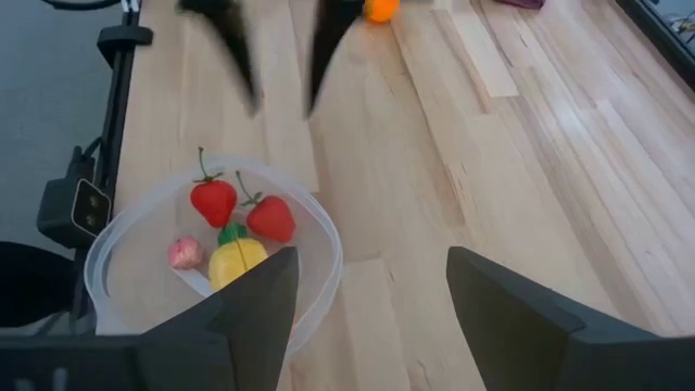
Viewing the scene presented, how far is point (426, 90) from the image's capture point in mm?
439

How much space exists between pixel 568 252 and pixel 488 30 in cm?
33.7

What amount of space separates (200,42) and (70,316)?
34.1 cm

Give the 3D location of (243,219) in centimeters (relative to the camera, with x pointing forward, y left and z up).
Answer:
(33.5, 9.6, -2.1)

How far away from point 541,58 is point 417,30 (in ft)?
0.582

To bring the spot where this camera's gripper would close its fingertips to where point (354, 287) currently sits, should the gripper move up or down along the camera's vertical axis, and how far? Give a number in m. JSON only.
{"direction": "down", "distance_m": 0.062}

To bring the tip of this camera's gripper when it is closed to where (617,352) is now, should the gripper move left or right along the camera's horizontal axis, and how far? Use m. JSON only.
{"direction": "right", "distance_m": 0.028}

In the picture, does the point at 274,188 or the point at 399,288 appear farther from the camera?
the point at 274,188

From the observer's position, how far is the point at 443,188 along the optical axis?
0.374m

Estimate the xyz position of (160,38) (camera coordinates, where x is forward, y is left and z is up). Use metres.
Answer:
(0.446, 0.236, 0.204)

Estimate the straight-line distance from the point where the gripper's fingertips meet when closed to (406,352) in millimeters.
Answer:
221

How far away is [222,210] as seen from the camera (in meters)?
0.300

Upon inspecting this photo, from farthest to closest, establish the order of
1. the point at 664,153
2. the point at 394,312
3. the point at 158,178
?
1. the point at 664,153
2. the point at 158,178
3. the point at 394,312

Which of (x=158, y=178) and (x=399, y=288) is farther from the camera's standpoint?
(x=158, y=178)

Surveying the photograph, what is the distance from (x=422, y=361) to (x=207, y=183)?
238 millimetres

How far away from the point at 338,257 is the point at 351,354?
0.083 m

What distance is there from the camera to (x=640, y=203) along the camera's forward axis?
1.266 feet

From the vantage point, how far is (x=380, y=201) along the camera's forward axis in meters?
0.360

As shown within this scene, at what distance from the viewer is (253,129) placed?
390mm

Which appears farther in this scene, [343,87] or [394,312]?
[343,87]

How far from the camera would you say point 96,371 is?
34 millimetres

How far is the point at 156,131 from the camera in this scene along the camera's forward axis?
14.87 inches

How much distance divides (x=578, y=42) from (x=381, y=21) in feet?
0.964

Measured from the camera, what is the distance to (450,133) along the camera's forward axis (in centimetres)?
41.0

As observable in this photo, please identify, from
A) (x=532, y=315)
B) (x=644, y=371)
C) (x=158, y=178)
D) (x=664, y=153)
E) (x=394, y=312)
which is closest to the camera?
(x=644, y=371)

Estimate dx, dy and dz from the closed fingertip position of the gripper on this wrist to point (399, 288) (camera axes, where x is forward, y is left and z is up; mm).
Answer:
(211, -39, -64)

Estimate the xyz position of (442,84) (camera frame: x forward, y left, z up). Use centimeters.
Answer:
(44.7, -12.5, 14.5)
